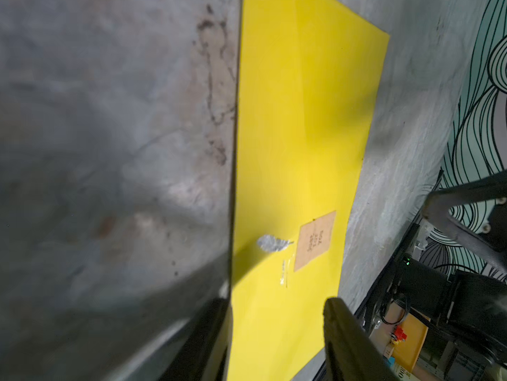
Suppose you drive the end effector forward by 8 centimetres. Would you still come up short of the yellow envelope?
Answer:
Nope
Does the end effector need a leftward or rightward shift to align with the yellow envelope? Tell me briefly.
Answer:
In this image, the yellow envelope sits on the gripper's right.
